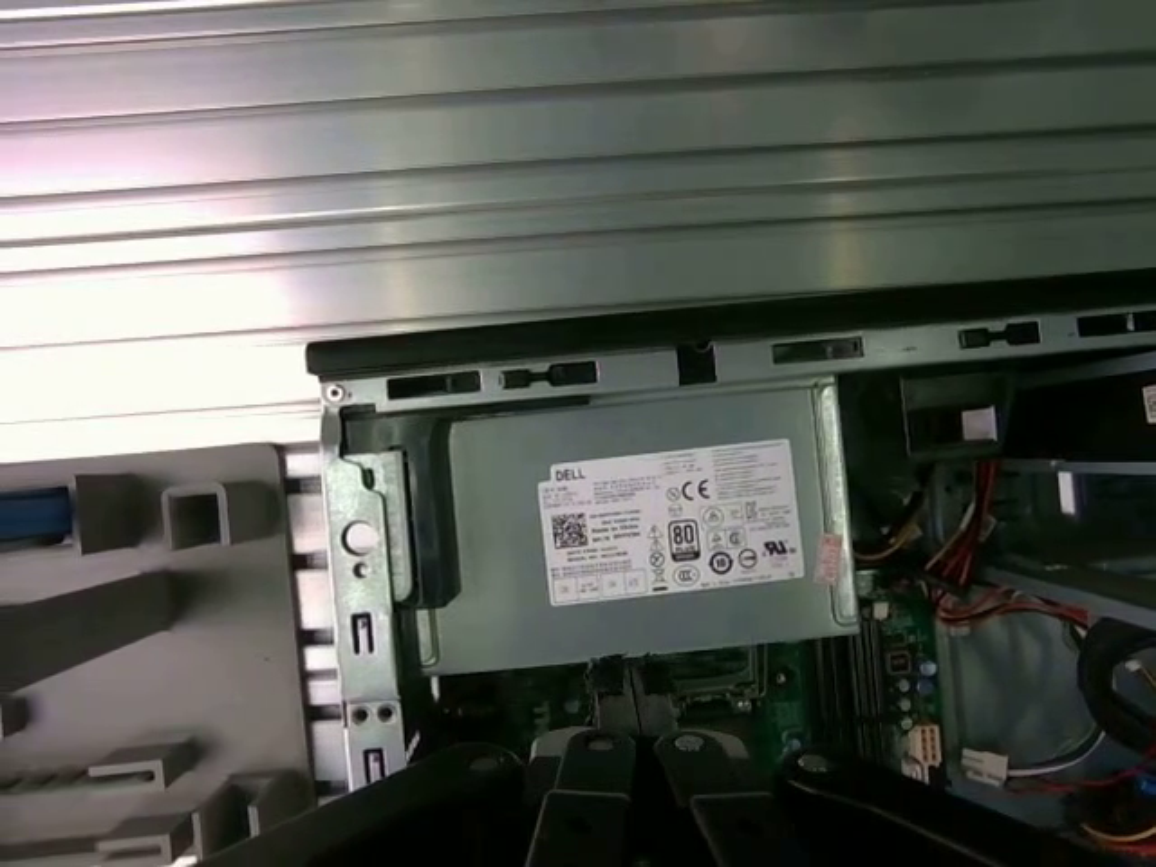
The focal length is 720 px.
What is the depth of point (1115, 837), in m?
0.34
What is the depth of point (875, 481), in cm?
36.4
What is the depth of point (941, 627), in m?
0.36
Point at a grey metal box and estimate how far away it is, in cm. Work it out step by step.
Location: (503, 624)
Edges: (460, 542), (846, 504)
Span in the image = sqrt((846 - 460)^2 + (542 - 504)^2) = 388 px
Real span: about 11.7 cm
Distance = focal length * real span / span in the image = 720 * 11.7 / 388 = 21.7 cm
